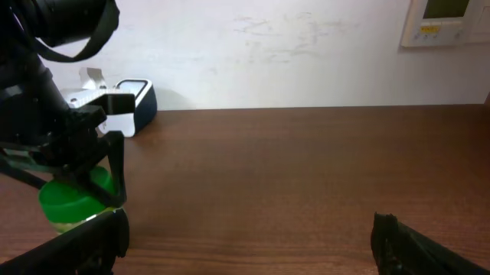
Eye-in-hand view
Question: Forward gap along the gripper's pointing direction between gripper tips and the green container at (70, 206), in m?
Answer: 0.110 m

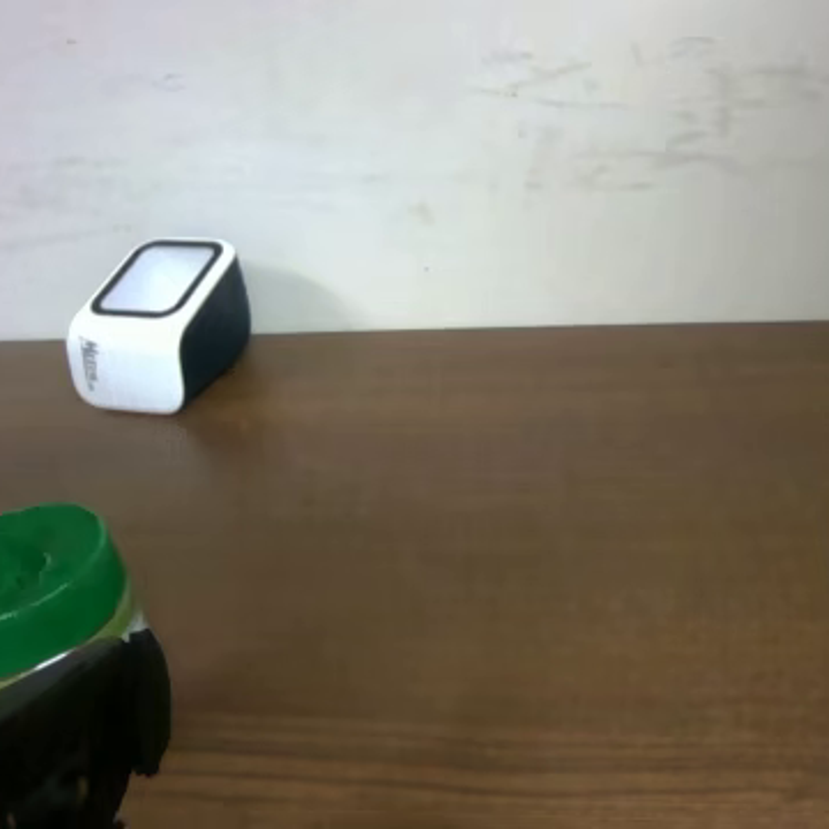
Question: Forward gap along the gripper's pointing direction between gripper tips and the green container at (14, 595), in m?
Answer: 0.122 m

